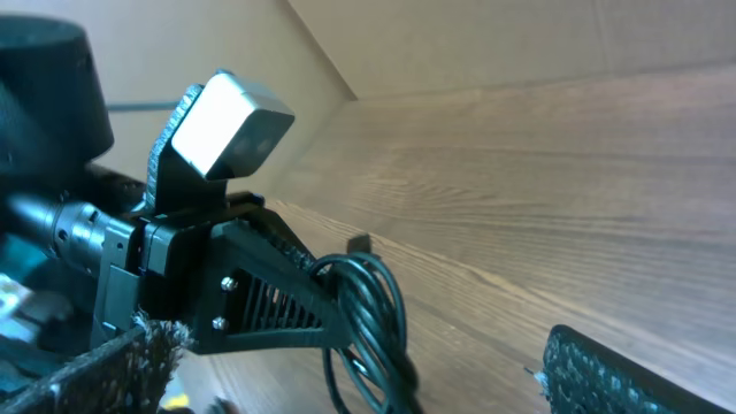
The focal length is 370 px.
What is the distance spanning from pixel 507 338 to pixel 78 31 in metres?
0.44

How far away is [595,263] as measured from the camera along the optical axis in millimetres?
408

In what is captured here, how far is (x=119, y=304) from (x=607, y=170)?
52.7 centimetres

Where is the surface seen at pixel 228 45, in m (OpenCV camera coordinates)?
(-0.330, -0.386, 0.899)

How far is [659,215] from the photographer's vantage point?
1.313ft

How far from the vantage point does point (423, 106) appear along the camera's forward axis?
84.9 cm

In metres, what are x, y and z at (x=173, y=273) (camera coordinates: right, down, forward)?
(-0.080, 0.028, 0.154)

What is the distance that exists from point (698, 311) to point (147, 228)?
435 millimetres

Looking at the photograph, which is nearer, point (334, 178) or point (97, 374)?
point (97, 374)

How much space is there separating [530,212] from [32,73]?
0.51m

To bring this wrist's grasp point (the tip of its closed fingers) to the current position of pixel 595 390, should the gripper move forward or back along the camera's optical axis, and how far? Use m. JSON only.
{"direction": "back", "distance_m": 0.019}

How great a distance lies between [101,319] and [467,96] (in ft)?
2.45

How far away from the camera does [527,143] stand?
1.922ft

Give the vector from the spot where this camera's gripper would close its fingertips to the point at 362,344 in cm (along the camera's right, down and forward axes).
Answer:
(-0.1, 2.4, 6.3)

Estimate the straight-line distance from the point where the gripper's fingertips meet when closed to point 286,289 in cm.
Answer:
8.5

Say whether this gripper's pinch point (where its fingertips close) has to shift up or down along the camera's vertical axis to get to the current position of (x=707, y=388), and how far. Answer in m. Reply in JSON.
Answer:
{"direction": "down", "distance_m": 0.112}

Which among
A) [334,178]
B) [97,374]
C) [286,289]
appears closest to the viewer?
[97,374]

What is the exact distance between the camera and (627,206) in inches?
16.84

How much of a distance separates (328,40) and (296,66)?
0.371 ft

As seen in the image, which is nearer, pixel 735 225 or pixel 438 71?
pixel 735 225

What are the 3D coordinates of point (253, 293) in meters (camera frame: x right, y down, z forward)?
(-0.054, 0.043, 0.180)

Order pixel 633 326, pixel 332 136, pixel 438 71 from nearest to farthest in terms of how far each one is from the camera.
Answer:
pixel 633 326, pixel 438 71, pixel 332 136

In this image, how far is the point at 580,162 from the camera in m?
0.50

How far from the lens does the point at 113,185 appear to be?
0.647ft

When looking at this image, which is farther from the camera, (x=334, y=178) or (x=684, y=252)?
(x=334, y=178)

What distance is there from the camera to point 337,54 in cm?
100.1

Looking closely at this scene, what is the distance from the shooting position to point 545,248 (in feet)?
1.49
